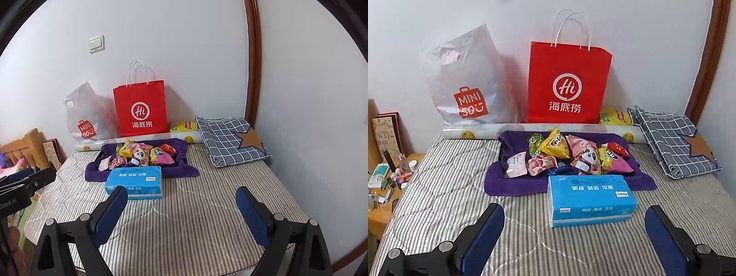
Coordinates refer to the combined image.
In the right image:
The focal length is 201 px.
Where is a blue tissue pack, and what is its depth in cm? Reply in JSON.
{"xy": [590, 198], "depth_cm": 34.1}
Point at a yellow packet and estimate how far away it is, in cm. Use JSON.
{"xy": [616, 118], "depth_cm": 70.1}
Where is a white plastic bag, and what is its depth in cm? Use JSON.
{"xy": [463, 83], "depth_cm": 46.0}
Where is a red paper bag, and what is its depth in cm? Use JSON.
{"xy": [569, 83], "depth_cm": 56.0}
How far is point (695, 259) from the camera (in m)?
0.06
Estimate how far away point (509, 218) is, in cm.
34.6
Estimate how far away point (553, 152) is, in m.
0.47
